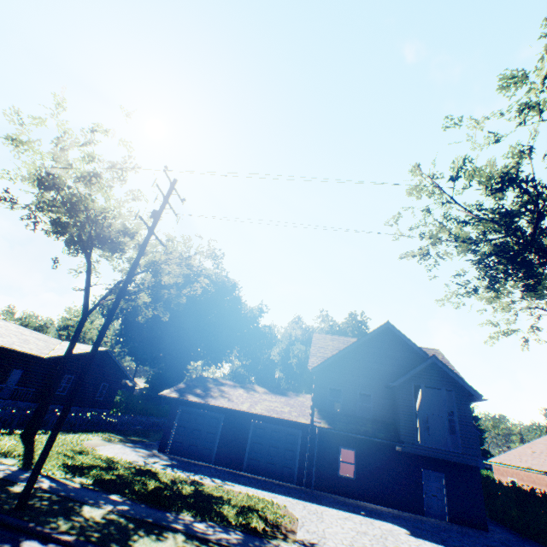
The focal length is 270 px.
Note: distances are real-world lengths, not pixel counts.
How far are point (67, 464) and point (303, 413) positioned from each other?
1327 centimetres

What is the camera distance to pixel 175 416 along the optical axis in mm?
19766

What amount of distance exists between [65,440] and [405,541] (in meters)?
18.6

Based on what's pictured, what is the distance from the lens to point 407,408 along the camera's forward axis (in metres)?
17.2

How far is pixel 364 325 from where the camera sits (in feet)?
207

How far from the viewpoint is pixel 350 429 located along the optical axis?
56.2 feet

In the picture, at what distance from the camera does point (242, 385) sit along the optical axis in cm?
2414

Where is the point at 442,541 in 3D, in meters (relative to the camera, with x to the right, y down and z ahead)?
(7.26, 11.53, 11.77)

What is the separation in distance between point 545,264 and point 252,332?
44.9 meters

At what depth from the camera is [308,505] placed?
43.0ft

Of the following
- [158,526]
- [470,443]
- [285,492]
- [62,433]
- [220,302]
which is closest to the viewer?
[158,526]

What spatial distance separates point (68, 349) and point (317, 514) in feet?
56.1

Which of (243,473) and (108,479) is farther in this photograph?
(243,473)

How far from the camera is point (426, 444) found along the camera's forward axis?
16.2 m

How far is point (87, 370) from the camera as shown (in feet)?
28.6

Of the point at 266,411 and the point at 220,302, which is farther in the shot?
the point at 220,302

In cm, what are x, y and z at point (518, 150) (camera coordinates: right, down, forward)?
(1053, -528, 1177)

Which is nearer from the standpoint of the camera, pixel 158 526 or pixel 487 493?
pixel 158 526

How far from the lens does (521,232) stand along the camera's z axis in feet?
45.7

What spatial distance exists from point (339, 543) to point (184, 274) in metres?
42.9

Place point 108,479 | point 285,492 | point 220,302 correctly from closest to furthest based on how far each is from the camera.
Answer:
point 108,479 < point 285,492 < point 220,302

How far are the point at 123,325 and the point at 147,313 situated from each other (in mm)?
27085

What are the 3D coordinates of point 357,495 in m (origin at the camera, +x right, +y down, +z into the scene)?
(5.04, 13.28, 16.38)
